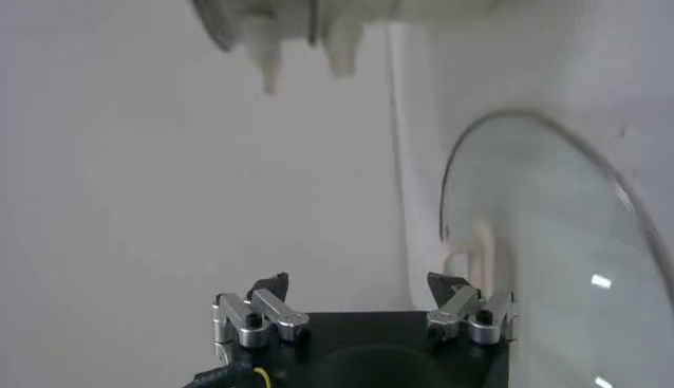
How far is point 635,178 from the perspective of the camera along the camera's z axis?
0.180m

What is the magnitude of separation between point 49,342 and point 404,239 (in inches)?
25.59

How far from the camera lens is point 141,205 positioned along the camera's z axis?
56.8cm

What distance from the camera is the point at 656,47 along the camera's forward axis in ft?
0.526

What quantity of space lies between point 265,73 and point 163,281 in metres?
0.499

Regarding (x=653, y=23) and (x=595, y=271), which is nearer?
(x=653, y=23)

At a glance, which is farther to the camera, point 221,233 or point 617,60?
point 221,233

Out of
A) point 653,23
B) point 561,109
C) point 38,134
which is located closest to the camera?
point 653,23

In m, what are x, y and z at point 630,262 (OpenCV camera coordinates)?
(0.162, 0.038, 0.188)

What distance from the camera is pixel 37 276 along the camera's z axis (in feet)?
1.888

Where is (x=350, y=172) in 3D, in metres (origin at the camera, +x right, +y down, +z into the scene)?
(0.023, -0.036, 0.598)

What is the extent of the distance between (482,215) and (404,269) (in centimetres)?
33.0

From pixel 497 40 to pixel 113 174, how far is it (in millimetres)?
566

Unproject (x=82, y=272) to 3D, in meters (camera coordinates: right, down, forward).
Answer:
(-0.429, 0.132, 0.582)

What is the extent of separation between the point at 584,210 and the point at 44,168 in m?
0.696

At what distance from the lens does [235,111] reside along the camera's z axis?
55.3 centimetres

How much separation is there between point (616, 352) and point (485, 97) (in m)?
0.211

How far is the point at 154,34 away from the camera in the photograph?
0.516 metres

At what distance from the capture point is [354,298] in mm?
651

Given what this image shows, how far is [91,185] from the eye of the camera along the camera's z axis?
1.813ft

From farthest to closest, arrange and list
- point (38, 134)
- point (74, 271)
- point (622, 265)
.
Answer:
point (74, 271), point (38, 134), point (622, 265)

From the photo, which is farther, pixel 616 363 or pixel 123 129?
pixel 123 129

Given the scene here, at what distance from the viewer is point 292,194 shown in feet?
1.947
